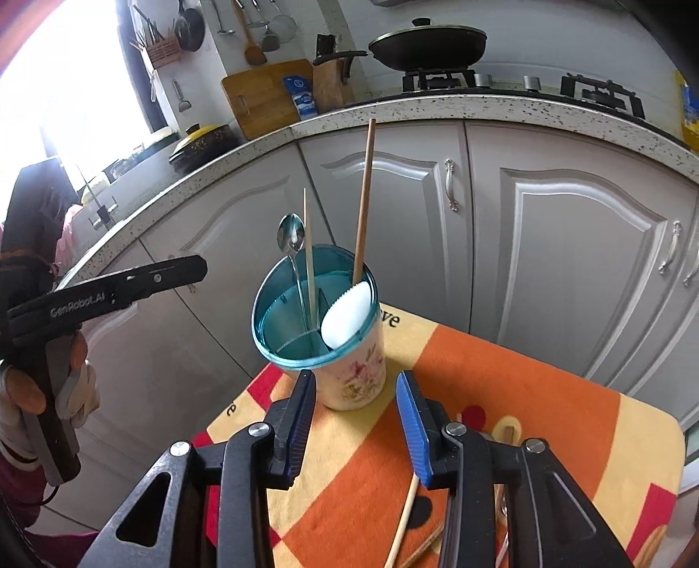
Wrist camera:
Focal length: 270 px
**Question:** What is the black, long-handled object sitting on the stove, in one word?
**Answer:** Pan

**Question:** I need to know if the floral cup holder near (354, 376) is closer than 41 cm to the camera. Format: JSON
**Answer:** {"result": true}

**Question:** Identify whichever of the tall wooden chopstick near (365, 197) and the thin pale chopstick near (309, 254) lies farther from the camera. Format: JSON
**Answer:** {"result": "thin pale chopstick"}

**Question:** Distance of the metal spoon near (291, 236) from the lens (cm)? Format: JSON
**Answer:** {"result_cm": 24.8}

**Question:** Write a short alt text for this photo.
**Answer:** Black grippers reach toward a cup of utensils on a colorful cloth in a kitchen.

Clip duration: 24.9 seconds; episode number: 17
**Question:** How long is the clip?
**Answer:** 24.9 seconds

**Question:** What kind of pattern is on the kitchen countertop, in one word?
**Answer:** Speckled

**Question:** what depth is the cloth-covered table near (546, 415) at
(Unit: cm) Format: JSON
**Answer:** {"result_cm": 20.8}

